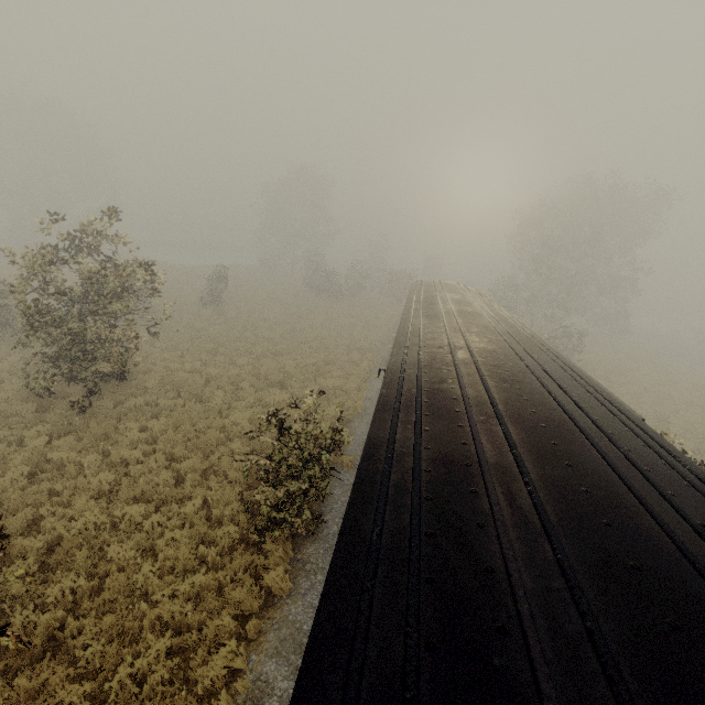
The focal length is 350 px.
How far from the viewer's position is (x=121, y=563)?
734cm

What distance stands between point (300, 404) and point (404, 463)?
12.3 meters

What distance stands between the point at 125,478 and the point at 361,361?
1360 cm

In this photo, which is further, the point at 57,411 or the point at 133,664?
the point at 57,411

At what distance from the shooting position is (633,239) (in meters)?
34.7

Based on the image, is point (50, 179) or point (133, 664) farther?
point (50, 179)

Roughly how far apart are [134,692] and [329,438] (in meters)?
4.94

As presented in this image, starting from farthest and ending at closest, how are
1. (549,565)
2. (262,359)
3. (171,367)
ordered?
(262,359)
(171,367)
(549,565)

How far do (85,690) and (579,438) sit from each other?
26.2 feet

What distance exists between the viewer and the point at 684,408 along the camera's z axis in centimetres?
2025

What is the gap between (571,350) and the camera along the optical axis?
25.4 m

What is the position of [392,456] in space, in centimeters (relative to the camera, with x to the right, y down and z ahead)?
(35, 91, 308)

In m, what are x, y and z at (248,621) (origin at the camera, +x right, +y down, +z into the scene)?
(-2.00, 5.17, 6.77)

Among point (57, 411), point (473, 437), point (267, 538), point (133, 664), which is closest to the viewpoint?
point (473, 437)

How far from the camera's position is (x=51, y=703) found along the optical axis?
498 cm

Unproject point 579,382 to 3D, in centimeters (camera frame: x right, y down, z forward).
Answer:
(355, 47, 550)

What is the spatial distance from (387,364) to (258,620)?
534 cm

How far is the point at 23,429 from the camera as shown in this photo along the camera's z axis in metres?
11.3

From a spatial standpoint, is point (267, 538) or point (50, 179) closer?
point (267, 538)

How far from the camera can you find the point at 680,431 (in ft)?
55.5

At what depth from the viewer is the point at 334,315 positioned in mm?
29953
